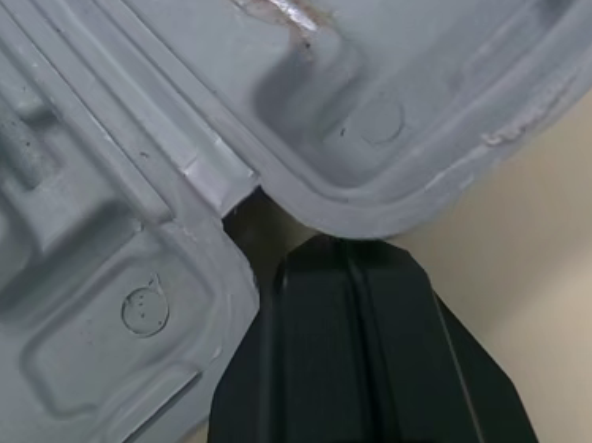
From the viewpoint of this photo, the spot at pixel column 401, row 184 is 8 cm away.
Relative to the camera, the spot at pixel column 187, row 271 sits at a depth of 10 cm.
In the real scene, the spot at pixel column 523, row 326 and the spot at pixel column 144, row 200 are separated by 6 cm, point to point.
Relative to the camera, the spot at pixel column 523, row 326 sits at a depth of 10 cm.
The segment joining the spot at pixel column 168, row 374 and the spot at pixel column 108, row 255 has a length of 2 cm.
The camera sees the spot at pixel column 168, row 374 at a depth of 9 cm.
